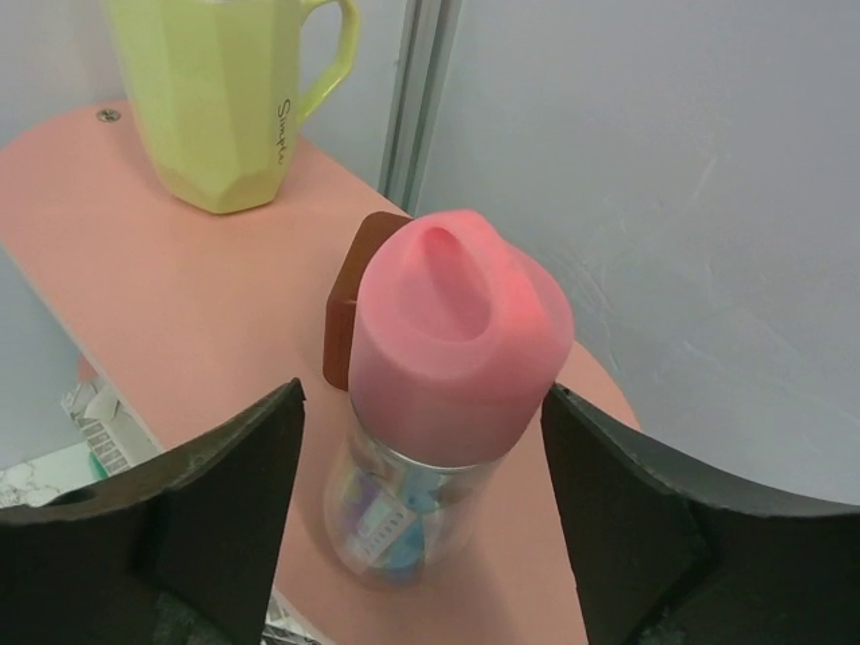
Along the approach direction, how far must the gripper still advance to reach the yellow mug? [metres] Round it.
0.14 m along the approach axis.
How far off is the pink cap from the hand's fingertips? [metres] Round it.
roughly 0.06 m
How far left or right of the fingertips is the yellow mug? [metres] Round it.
Around 0.09 m to the left.
